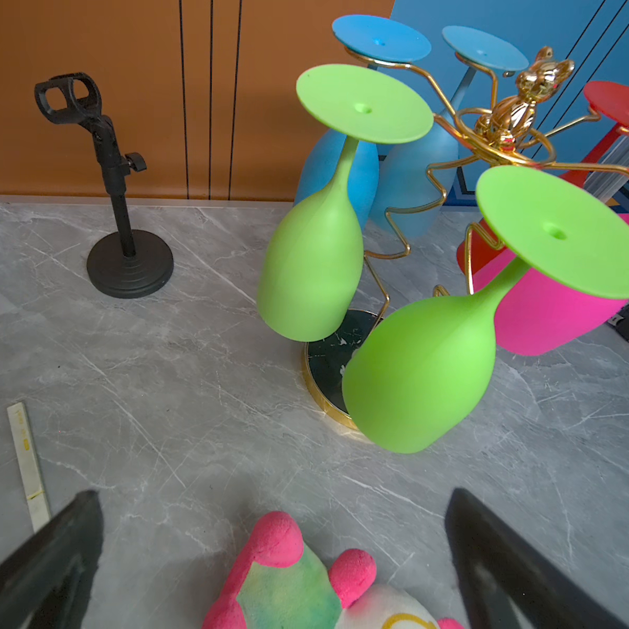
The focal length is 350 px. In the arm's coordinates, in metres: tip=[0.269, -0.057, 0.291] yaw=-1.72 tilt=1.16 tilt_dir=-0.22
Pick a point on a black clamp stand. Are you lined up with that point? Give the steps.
Black clamp stand: pixel (129, 265)
Spot straight below the gripper: (223, 584)
Gap right in the image ≈ -0.150 m
Gap up in the image ≈ 0.321 m
Image right, in the arm's axes = (cos(yaw), sin(yaw)) = (cos(-1.72), sin(-1.72)) = (-0.149, -0.989)
Image up, in the arm's axes = (-sin(yaw), cos(yaw)) = (0.989, -0.149)
Move = gap right · image right + gap up · image up = -0.150 · (-0.149, -0.989) + 0.321 · (0.989, -0.149) = (0.340, 0.101) m
New position = tip + move = (0.269, -0.057) + (0.340, 0.101) = (0.609, 0.044) m
Length of the move = √(0.340² + 0.101²) = 0.355 m
Lined up (within 0.02 m)? 0.355 ≥ 0.02, so no
